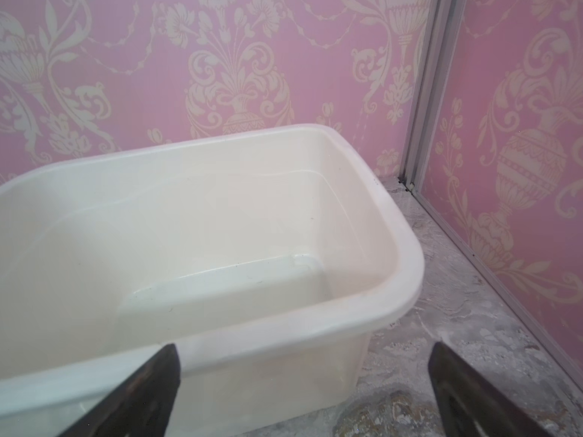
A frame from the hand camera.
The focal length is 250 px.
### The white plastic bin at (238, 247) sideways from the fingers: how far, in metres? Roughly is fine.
0.09m to the left

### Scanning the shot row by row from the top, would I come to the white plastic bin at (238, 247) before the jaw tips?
yes

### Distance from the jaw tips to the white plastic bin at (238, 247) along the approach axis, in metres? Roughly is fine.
approx. 0.24m

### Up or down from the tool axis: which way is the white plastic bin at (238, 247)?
down

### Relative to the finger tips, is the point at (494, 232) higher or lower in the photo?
higher

